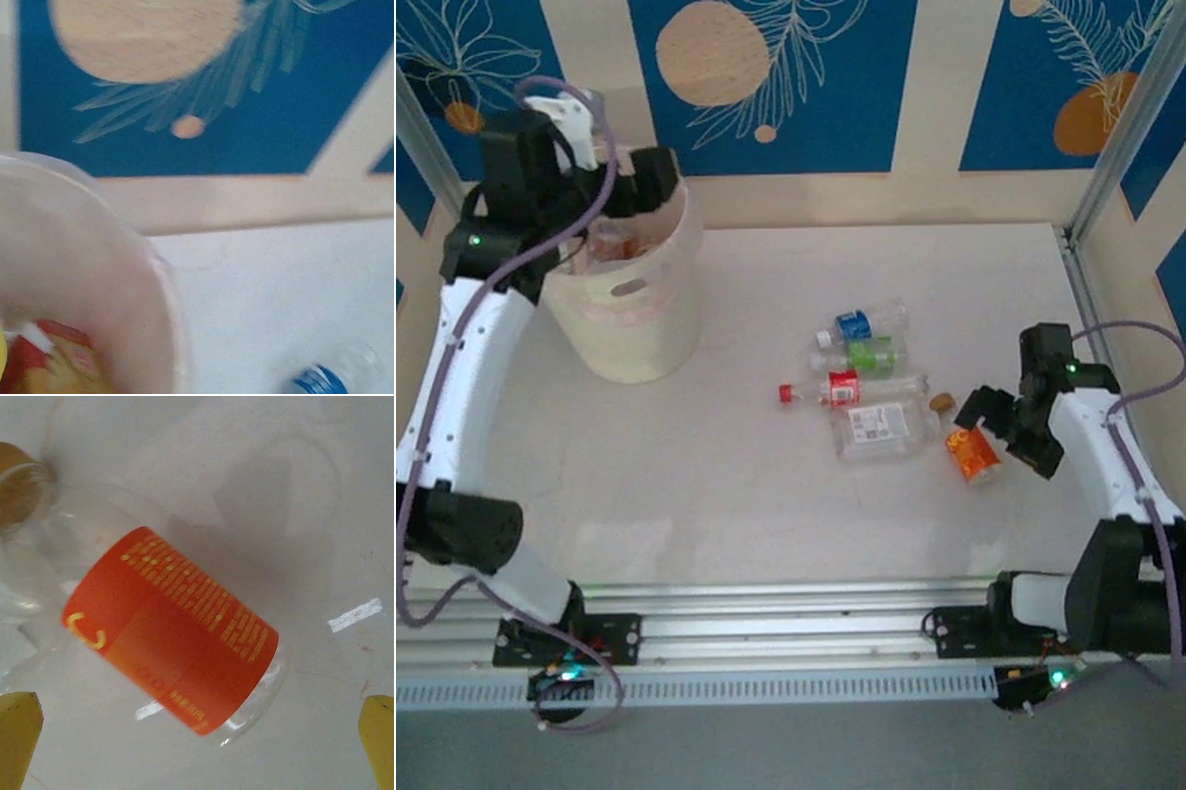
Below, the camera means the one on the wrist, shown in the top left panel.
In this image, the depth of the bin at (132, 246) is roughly 256mm.
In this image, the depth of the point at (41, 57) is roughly 365mm.
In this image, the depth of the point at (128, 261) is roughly 262mm.
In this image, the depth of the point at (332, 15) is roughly 419mm.
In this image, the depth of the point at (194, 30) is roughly 387mm.
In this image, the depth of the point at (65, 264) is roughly 303mm.
